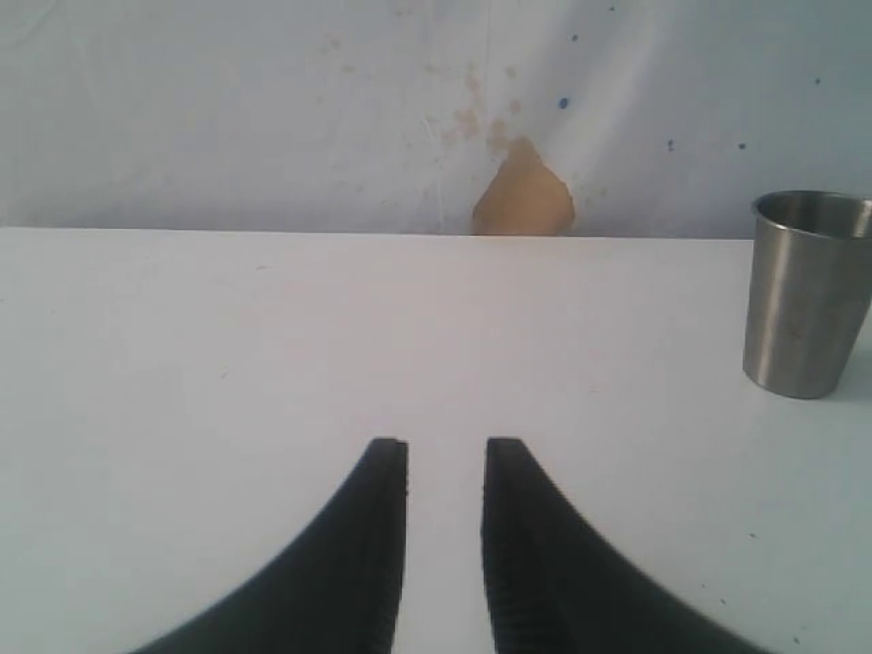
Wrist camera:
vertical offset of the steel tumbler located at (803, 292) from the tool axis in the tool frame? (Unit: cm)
7.1 down
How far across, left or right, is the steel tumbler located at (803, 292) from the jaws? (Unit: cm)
22.4 to the right
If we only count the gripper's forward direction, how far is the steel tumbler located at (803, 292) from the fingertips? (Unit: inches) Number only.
11.3
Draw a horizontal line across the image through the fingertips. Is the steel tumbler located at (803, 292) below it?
no
